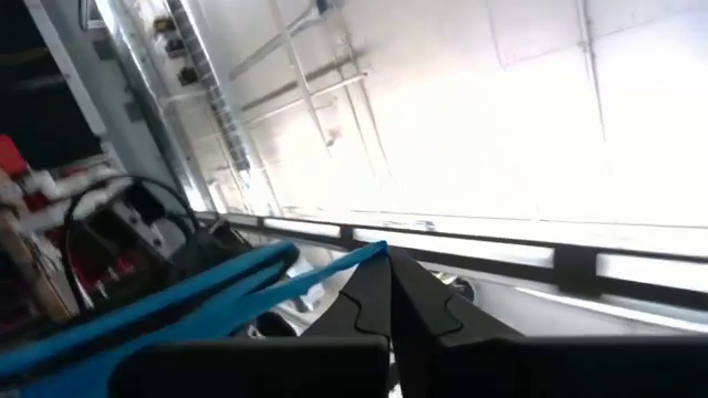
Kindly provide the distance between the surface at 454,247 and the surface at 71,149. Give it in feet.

roughly 13.7 ft

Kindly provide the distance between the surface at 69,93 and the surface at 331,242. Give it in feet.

roughly 12.0 ft

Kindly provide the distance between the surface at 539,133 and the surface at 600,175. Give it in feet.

roughly 1.2 ft

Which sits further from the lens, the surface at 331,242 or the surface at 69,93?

the surface at 69,93

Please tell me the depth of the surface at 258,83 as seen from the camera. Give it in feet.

roughly 11.8 ft

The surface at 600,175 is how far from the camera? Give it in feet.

roughly 5.8 ft

